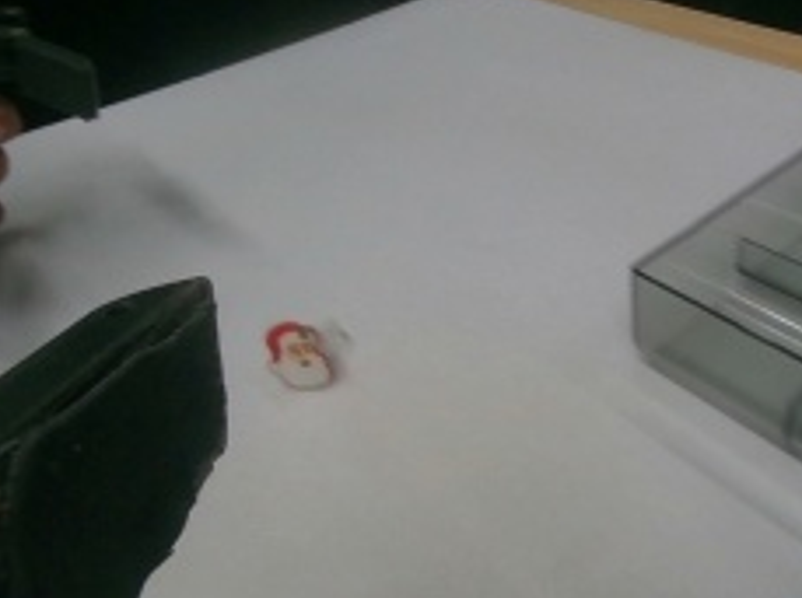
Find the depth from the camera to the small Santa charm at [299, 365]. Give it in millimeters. about 274mm
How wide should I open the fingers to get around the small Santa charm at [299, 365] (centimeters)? about 2.0cm
